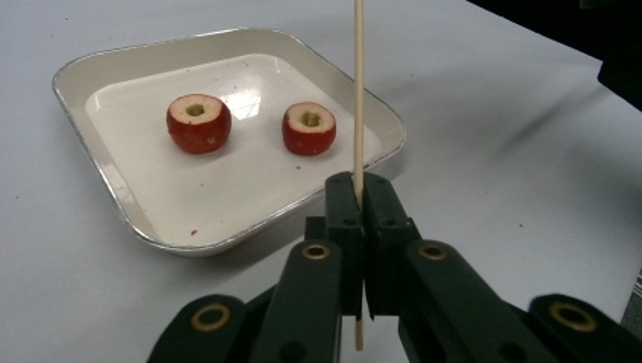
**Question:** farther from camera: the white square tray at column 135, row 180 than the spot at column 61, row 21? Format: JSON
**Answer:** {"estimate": false}

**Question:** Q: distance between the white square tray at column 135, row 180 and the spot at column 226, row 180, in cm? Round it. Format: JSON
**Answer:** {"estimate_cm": 4}

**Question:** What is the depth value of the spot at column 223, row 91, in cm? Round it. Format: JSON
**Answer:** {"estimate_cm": 21}

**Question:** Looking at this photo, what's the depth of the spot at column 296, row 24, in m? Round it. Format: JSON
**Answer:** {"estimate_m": 0.30}

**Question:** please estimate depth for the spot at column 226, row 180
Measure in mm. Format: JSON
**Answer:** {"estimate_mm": 161}

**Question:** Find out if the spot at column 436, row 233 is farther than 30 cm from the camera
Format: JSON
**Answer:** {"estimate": false}

